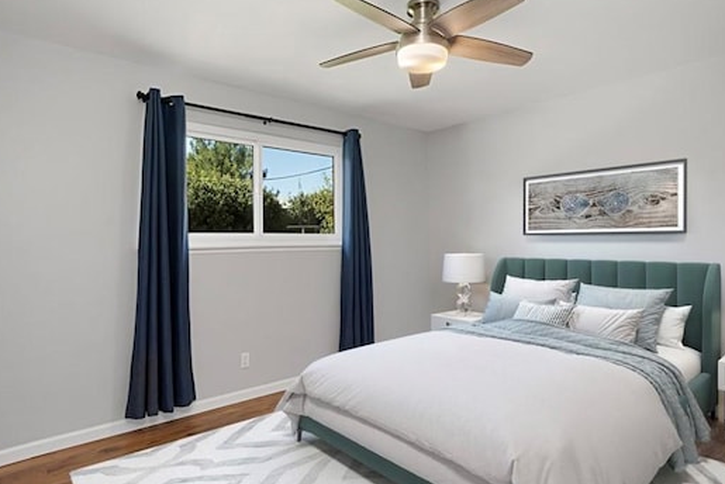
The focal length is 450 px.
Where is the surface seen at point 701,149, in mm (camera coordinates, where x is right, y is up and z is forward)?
(2442, 665, 3407)

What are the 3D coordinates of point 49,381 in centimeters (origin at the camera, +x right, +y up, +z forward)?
(-199, -89, 276)

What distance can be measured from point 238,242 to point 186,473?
5.87 ft

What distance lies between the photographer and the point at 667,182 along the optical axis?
355 cm

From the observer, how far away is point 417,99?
13.4ft

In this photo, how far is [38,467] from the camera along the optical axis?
255 centimetres

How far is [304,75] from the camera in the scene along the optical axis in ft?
11.3

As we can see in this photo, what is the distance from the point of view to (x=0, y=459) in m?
2.57

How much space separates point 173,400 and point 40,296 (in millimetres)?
1137

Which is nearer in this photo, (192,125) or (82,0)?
(82,0)

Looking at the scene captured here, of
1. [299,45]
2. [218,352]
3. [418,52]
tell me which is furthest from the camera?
[218,352]

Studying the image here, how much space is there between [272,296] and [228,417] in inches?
40.7

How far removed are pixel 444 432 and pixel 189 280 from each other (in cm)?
222

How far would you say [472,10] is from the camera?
6.69ft

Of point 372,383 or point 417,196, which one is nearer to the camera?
point 372,383

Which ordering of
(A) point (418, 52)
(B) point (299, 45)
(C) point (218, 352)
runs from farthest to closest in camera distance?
(C) point (218, 352), (B) point (299, 45), (A) point (418, 52)

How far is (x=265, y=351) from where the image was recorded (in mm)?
3840

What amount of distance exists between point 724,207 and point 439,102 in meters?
2.27

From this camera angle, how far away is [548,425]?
71.0 inches

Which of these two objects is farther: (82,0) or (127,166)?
(127,166)

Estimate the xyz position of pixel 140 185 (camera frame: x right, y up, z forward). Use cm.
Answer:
(-159, 41, 314)

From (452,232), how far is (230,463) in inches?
130

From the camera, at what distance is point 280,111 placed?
3.96m
